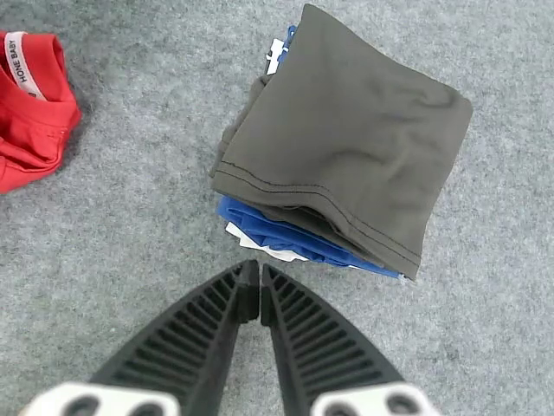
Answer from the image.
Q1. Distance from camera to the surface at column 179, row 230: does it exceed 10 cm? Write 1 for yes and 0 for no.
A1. 1

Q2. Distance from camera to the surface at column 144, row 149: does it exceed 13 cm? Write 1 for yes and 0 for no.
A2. 1

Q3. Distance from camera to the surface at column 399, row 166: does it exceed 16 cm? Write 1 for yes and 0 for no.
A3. 1

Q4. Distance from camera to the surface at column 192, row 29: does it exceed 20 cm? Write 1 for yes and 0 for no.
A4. 1

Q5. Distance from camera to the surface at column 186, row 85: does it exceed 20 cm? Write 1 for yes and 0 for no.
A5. 1

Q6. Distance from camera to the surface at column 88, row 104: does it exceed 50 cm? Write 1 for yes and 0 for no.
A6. 0

